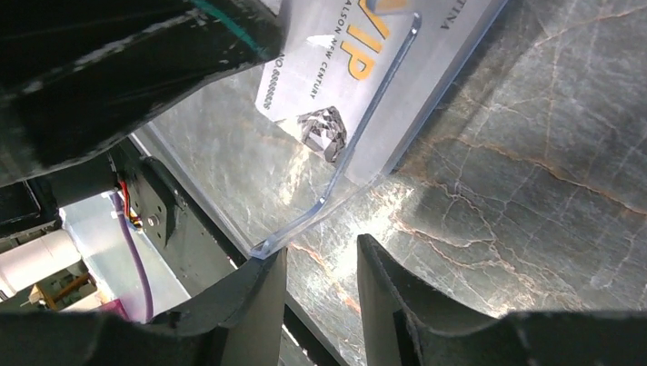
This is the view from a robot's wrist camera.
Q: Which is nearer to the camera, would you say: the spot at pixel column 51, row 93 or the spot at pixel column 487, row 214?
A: The spot at pixel column 51, row 93
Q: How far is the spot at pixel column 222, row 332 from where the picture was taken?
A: 0.057m
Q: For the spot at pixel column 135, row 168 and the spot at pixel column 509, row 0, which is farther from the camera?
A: The spot at pixel column 135, row 168
